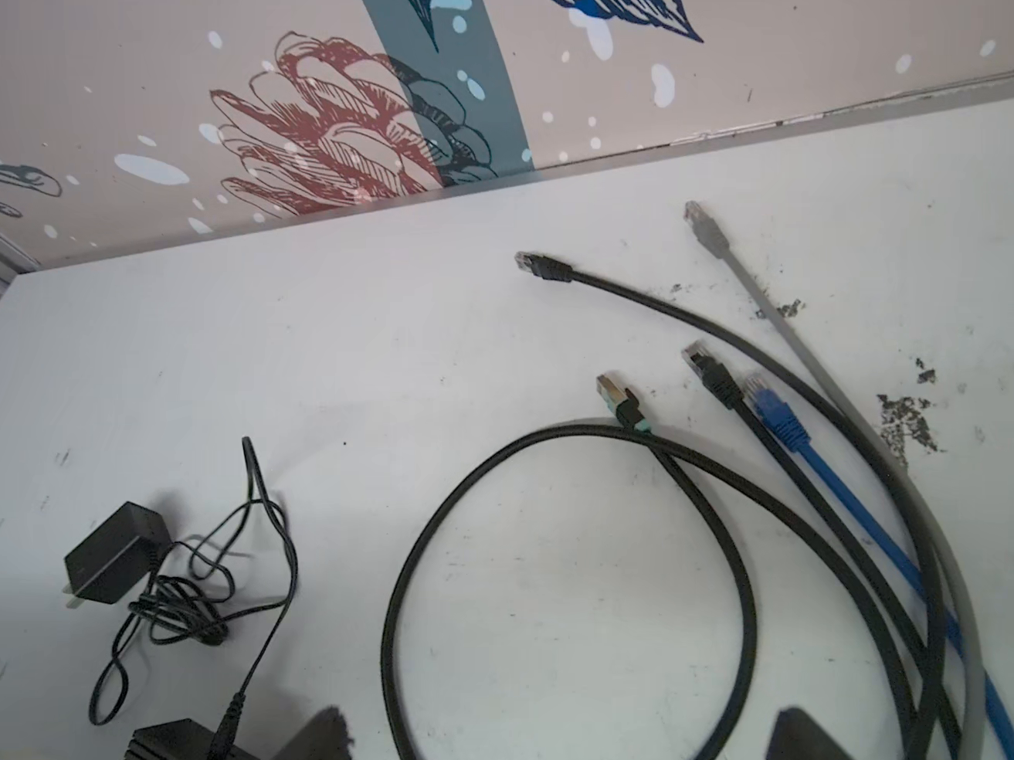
Hey, can you tell me if the power adapter is wider than 23 mm?
=> yes
Moving the power adapter toward the loose network leads: is that a move to the left or to the right in this view?
=> right
